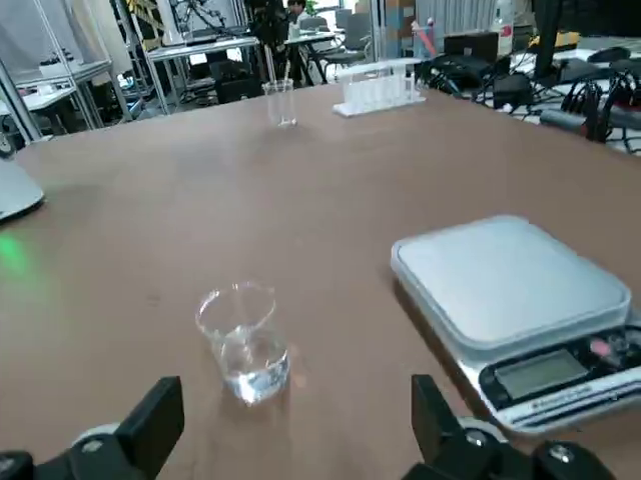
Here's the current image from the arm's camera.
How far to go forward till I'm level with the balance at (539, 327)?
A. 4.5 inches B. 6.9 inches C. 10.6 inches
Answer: A. 4.5 inches
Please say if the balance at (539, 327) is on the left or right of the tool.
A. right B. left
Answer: A. right
